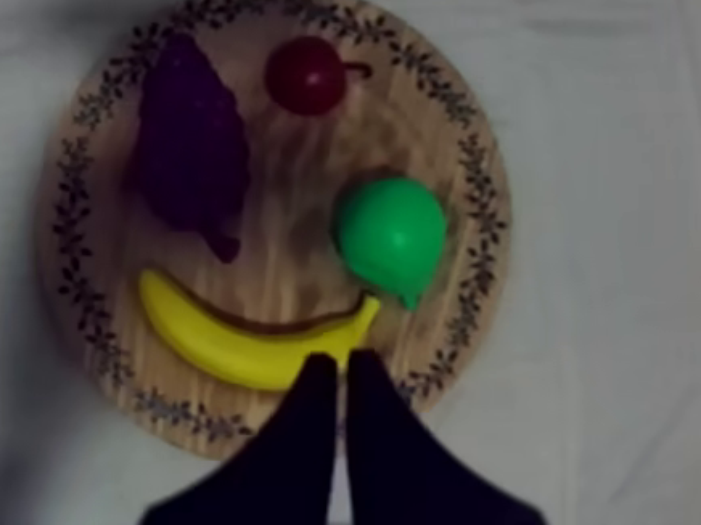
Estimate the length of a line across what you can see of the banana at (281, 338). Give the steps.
Real size ≈ 12.1 cm
Endpoints: (151, 323), (354, 347)
Size in the image = √((354 - 151)² + (347 - 323)²) = 204 px
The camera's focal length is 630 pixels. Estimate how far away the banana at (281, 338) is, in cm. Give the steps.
Distance from the camera = focal length · real size / size in the image = 630 · 12.1 / 204 = 37.4 cm
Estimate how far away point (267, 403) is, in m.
0.373
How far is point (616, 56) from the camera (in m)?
0.471
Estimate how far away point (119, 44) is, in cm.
33.8
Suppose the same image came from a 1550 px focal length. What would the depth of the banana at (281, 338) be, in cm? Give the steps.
Distance from the camera = focal length · real size / size in the image = 1550 · 12.1 / 204 = 91.9 cm
